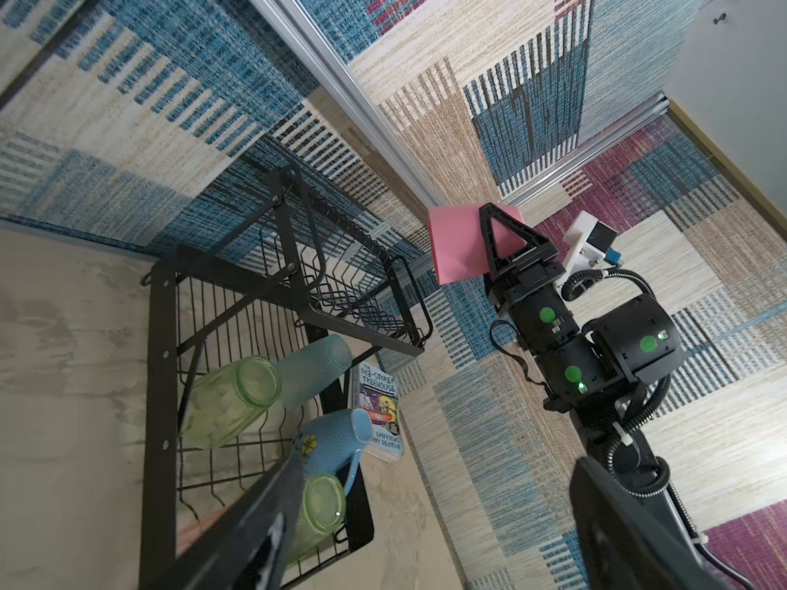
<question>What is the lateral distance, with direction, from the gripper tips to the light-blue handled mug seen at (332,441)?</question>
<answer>Left: 15.7 cm</answer>
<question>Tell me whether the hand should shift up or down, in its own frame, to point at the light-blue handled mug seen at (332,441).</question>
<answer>Down</answer>
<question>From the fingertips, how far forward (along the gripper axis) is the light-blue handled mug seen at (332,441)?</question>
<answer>Approximately 27.4 cm</answer>
